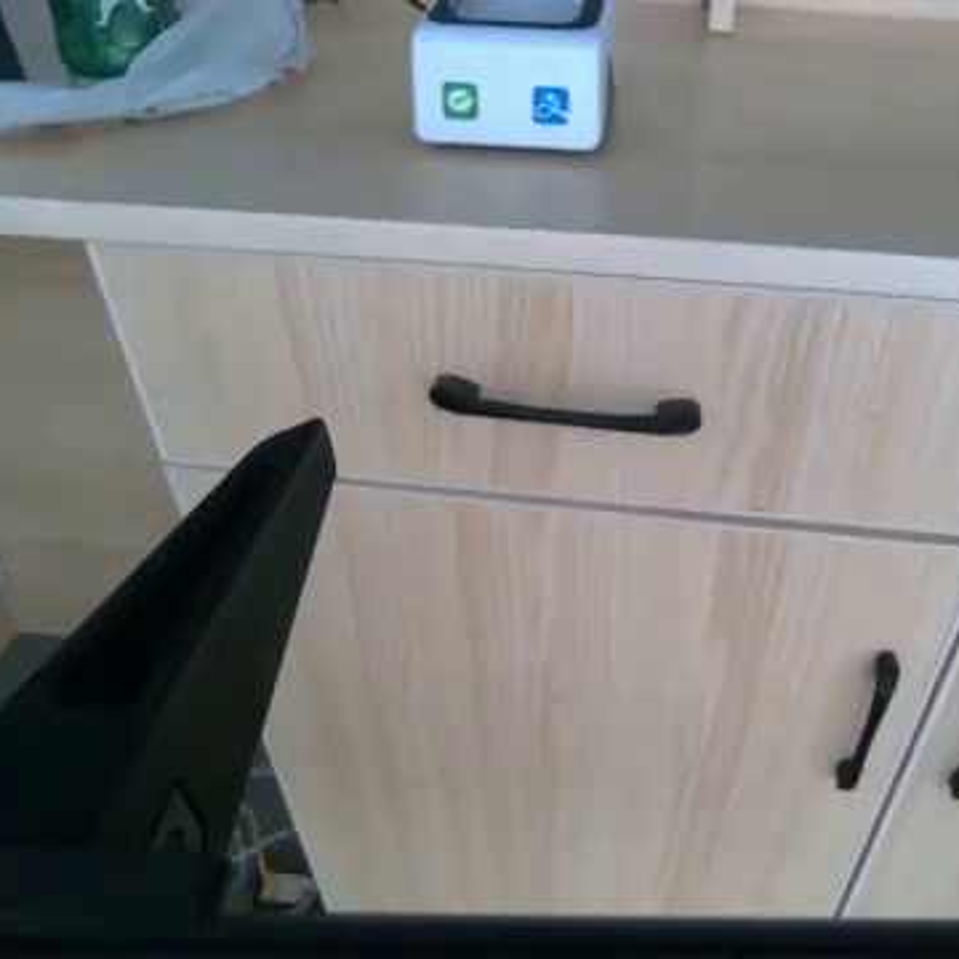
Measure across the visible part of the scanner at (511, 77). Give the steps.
True size ≈ 9.2 cm
Edge pixels: (414, 77), (611, 77)
Apparent size = 611 − 414 = 197 px
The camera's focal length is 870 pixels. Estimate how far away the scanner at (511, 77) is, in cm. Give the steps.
Depth = focal length × true size / apparent size = 870 × 9.2 / 197 = 40.6 cm
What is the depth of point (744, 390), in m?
0.40
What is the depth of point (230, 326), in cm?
39.5
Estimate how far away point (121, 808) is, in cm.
6.6
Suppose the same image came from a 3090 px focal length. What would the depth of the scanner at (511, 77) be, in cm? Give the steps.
Depth = focal length × true size / apparent size = 3090 × 9.2 / 197 = 144.3 cm
